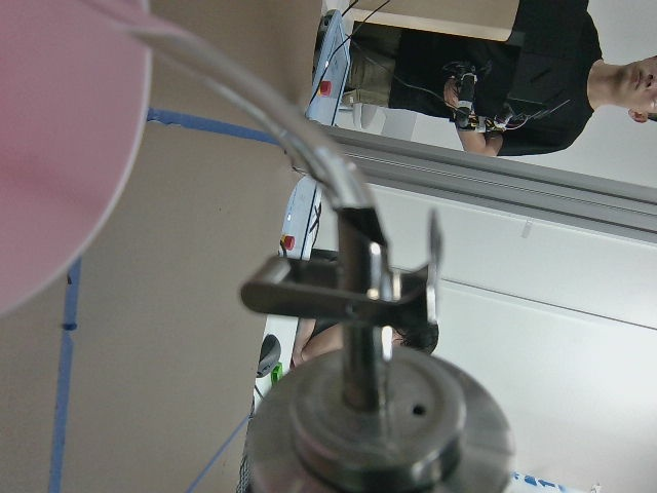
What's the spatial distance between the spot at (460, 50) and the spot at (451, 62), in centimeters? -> It comes to 4.0 cm.
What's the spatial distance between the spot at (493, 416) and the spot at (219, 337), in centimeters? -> It comes to 37.6 cm.
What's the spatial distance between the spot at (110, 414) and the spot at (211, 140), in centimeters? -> It comes to 22.4 cm.
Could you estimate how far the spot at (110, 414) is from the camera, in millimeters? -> That's 339 mm.
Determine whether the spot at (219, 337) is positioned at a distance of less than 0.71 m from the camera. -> Yes
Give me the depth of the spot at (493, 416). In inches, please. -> Roughly 7.6 in from the viewpoint.
